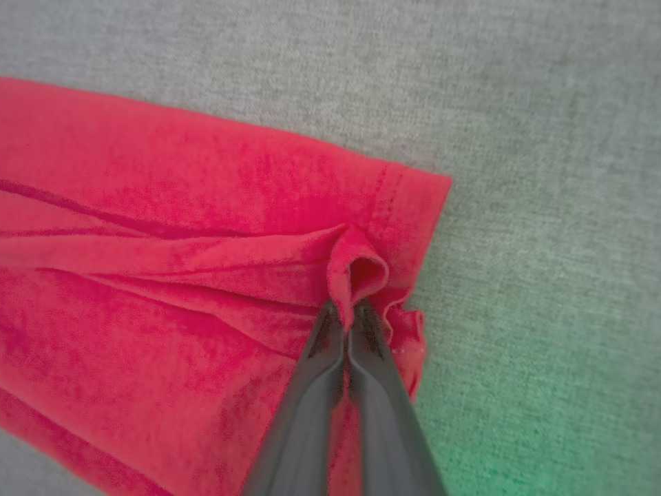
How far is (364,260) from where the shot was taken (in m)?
0.09

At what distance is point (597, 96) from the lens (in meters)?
0.09

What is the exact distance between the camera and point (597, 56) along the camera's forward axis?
9.0 centimetres

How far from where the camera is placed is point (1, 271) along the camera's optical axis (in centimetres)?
11.8

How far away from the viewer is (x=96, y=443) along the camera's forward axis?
103 millimetres

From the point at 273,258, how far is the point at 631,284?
92 mm

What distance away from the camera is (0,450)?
12.1cm

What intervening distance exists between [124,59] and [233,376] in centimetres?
11.5

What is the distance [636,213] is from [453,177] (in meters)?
0.05

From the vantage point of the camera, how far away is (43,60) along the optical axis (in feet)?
0.44

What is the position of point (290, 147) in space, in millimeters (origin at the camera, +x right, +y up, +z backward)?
(-11, 28, -99)

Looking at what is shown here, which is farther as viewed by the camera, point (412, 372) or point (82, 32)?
point (82, 32)

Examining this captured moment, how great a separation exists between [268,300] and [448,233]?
5.4 cm

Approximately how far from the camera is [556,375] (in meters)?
0.08

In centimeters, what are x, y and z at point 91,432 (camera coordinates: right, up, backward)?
(-7.5, -5.8, -10.4)

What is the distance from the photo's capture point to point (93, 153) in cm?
11.3

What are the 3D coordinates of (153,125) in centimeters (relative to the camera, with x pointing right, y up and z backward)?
(-5.5, 3.8, -11.0)

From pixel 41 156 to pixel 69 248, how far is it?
0.117ft

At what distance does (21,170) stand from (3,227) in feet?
0.07

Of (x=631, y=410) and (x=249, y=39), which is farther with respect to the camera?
(x=249, y=39)
